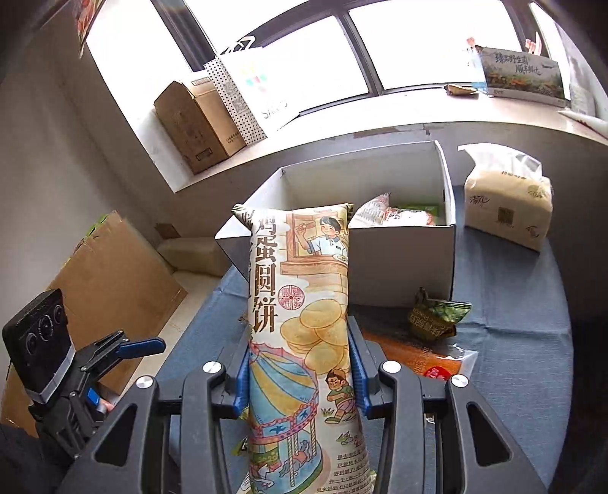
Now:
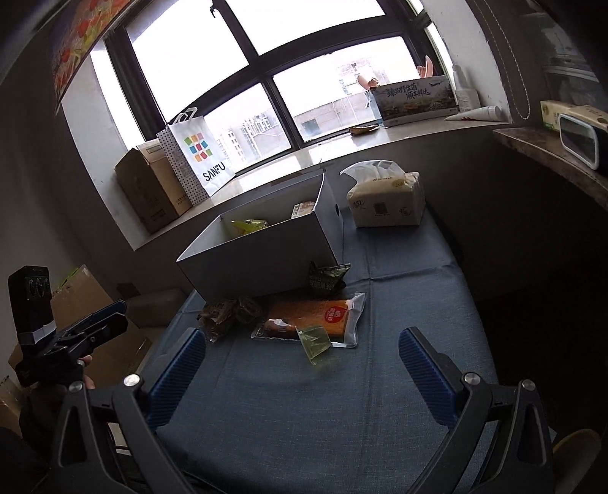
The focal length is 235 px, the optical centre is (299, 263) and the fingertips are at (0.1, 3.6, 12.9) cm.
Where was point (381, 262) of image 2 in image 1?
[501, 303]
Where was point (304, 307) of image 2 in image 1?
[397, 352]
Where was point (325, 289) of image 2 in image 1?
[429, 333]
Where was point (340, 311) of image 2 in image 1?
[444, 376]
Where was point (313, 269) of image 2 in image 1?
[421, 300]
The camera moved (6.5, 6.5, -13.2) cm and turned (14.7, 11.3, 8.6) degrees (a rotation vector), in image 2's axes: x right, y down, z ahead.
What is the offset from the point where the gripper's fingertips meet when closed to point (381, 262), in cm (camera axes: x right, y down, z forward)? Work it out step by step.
Match in image 1: (501, 303)
Lens distortion: noticeable, but triangulation still works here
With the camera's turn undone = (501, 303) rotated by (-14.7, -11.3, -8.6) degrees = (447, 333)
Disparity in y = 333 - 262 = 71 px
Pixels from centre = 333 - 263 = 70 px
Depth = (focal length * move down - pixels from centre * move ahead) / disparity = (235 * 6.5 - 70 * (-13.2)) / 71 = (1527.5 - (-924)) / 71 = 2451.5 / 71 = 34.5 cm
Right of the camera: about 12.6 cm
Down from the camera: about 0.0 cm
From the fingertips = (right, down, depth) - fingertips = (12.6, 0.0, 34.5) - (0.1, 3.6, 12.9) = (12.5, -3.6, 21.6) cm
Between the fingers? no
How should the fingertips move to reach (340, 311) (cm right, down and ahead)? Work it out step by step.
Match in image 1: (444, 376)
Lens distortion: too large to triangulate
Depth: about 29.2 cm
Right of the camera: about 5.2 cm
Down from the camera: about 6.2 cm
From the fingertips = (right, down, depth) - fingertips = (5.2, 6.2, 29.2) - (0.1, 3.6, 12.9) = (5.1, 2.6, 16.3) cm
Between the fingers? no
